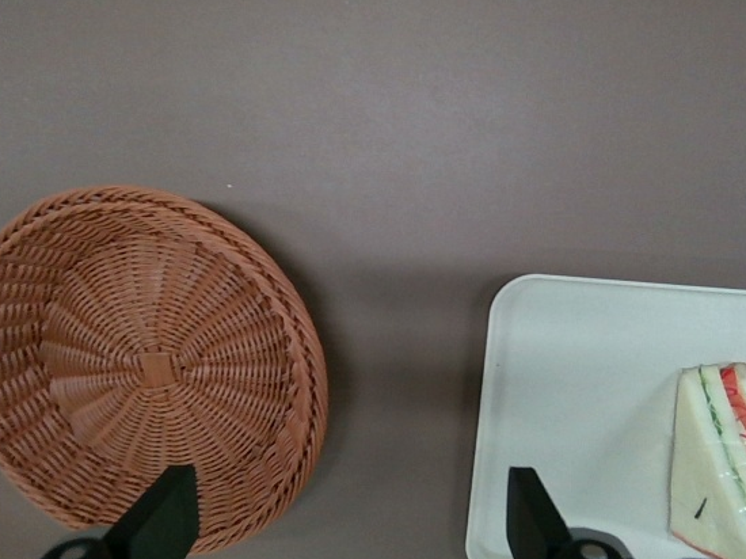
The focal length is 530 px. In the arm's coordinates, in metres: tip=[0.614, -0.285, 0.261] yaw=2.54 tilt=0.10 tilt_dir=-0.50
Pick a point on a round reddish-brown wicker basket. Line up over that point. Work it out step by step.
Round reddish-brown wicker basket: at (141, 379)
Going straight down, the gripper lands at: (410, 313)
Gap right in the image ≈ -0.222 m
Gap up in the image ≈ -0.054 m
Image right, in the arm's axes = (cos(yaw), sin(yaw)) = (cos(2.54), sin(2.54)) = (-0.824, 0.566)
Image up, in the arm's axes = (-sin(yaw), cos(yaw)) = (-0.566, -0.824)
Move = gap right × image right + gap up × image up = -0.222 × (-0.824, 0.566) + (-0.054) × (-0.566, -0.824) = (0.213, -0.081) m
Goal = tip + move = (0.614, -0.285) + (0.213, -0.081) = (0.827, -0.366) m
Length of the move = √(0.213² + (-0.081)²) = 0.228 m
Lined up before the move (within 0.02 m)? 0.228 ≥ 0.02, so no
